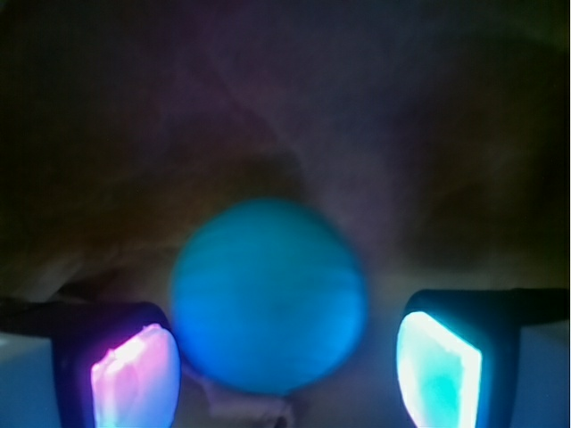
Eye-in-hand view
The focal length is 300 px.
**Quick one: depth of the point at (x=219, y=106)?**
9.2 cm

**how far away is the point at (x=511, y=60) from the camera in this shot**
8.4 cm

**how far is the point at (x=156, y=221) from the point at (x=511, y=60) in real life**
12.5 cm

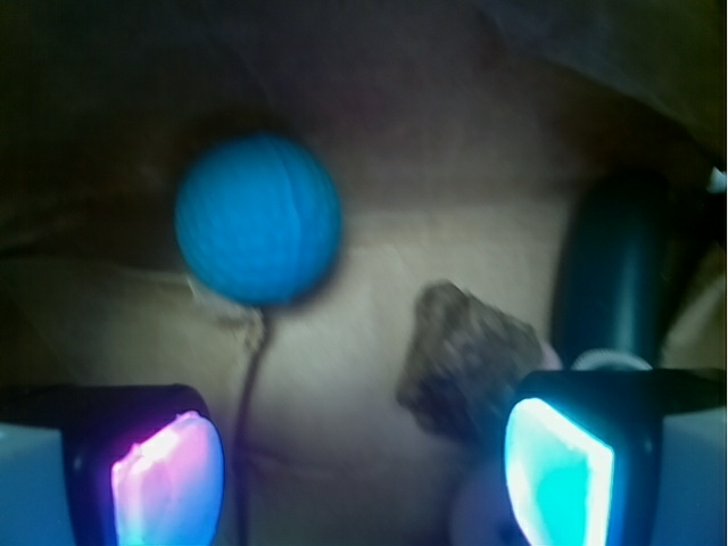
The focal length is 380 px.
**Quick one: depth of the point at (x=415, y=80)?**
8.8 cm

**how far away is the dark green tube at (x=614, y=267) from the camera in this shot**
9.4 cm

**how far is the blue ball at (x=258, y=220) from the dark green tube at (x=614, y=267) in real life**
9.1 cm

